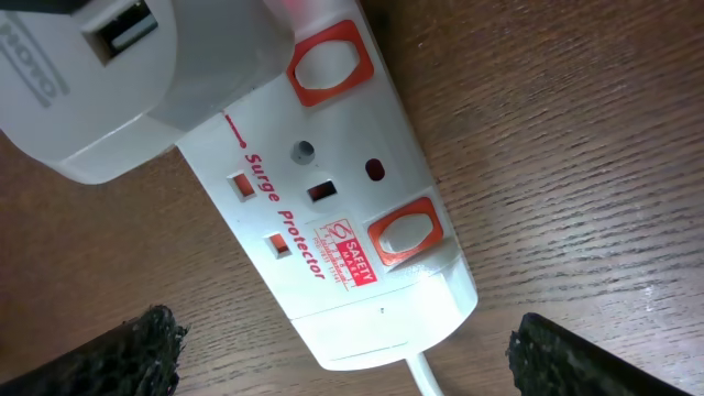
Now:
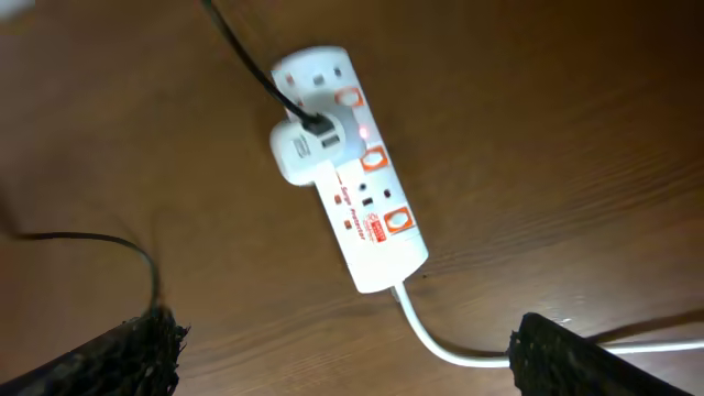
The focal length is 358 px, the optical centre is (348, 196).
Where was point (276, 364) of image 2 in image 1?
out of view
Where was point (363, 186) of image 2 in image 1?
[306, 150]
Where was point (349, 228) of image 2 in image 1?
[283, 253]
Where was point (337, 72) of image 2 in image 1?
out of view
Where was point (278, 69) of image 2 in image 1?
out of view
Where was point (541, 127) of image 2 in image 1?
out of view
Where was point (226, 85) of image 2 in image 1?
out of view
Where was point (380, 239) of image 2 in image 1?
[361, 279]
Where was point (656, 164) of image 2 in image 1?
out of view
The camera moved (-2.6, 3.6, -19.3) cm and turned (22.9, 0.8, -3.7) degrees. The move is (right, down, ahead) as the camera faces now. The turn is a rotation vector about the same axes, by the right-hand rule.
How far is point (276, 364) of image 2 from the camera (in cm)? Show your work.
In image 1: out of view, so can't triangulate
Estimated depth ≈ 33.0 cm
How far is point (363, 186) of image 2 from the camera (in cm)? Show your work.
In image 1: (306, 150)
Lens distortion: small
Corrected for the turn = (306, 150) rotated by (-22.9, -0.8, 3.7) degrees = (298, 293)
Disparity in y = 293 - 186 = 107 px
Pixels from centre = 293 - 196 = 97 px
Depth = (focal length · move down - pixels from centre · move ahead) / disparity = (358 · 3.6 - 97 · (-19.3)) / 107 = (1288.8 - (-1872.1)) / 107 = 3160.9 / 107 = 29.5 cm
